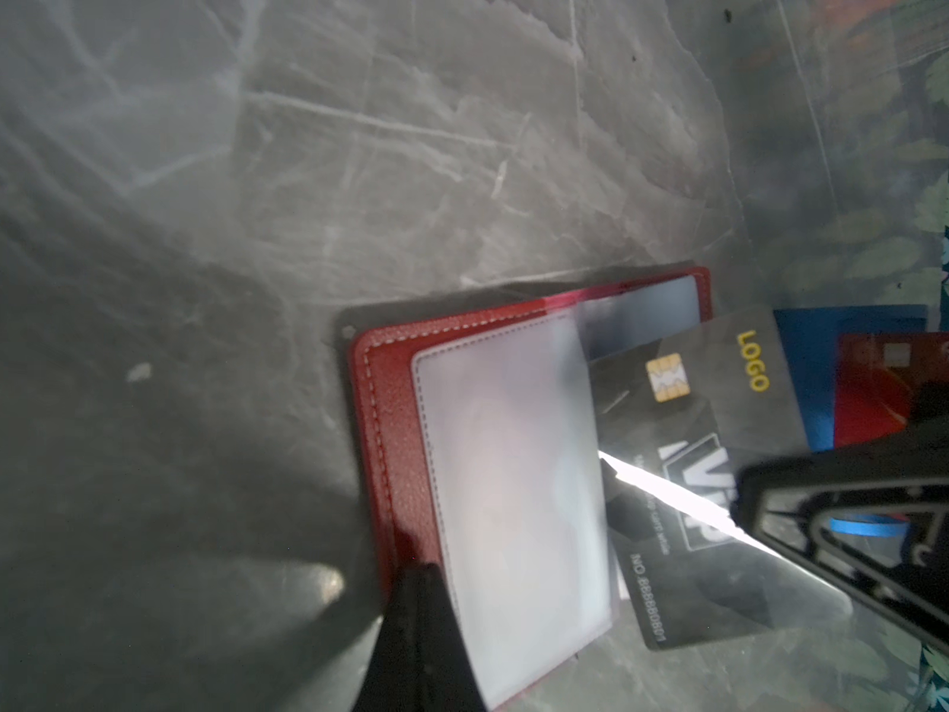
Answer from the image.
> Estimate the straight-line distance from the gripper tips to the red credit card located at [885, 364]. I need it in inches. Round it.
10
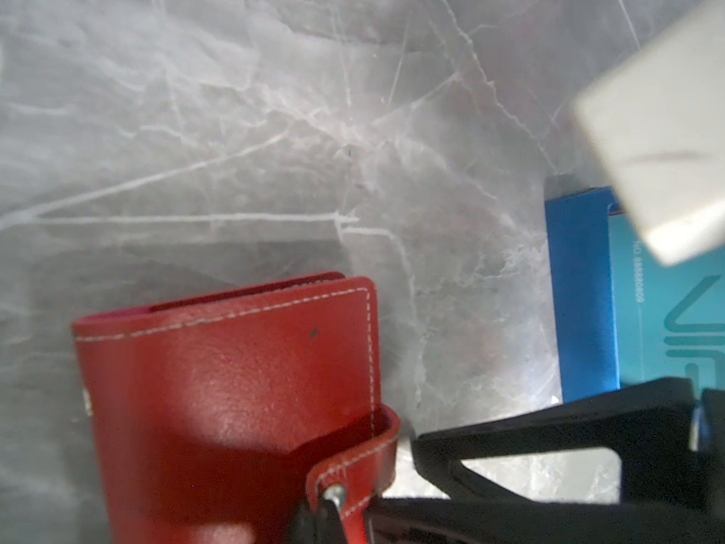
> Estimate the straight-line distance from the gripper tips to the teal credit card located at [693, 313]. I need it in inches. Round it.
7
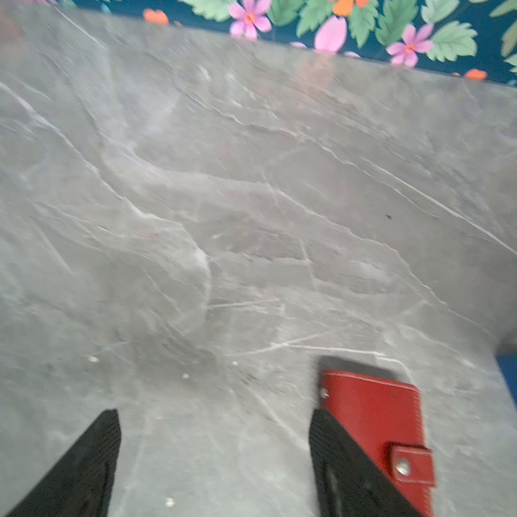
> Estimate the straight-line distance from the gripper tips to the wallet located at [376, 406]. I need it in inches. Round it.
7
